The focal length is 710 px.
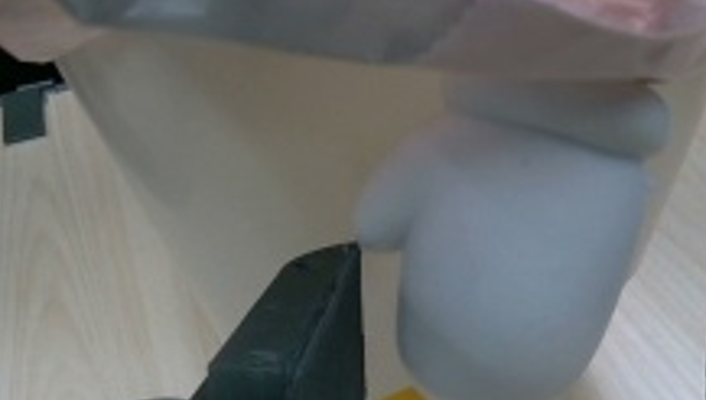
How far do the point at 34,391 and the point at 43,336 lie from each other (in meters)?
0.03

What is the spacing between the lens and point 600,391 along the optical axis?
0.27m

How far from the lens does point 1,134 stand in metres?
0.42

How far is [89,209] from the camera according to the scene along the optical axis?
0.38m

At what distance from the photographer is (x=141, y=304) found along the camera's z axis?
1.080 ft

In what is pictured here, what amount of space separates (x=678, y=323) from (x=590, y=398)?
0.186 ft

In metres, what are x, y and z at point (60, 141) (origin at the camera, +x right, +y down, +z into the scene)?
(-0.154, -0.030, 0.414)

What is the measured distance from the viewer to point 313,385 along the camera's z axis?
7.7 cm

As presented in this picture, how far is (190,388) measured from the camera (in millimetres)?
296

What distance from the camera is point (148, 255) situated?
1.145ft

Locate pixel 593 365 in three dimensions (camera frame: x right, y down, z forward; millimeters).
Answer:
(100, 69, 279)

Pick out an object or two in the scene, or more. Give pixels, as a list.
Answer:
- white mitten-shaped knob (522, 265)

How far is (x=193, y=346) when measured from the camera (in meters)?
0.31

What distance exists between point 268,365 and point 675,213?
0.31m

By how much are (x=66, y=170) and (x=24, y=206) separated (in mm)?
28
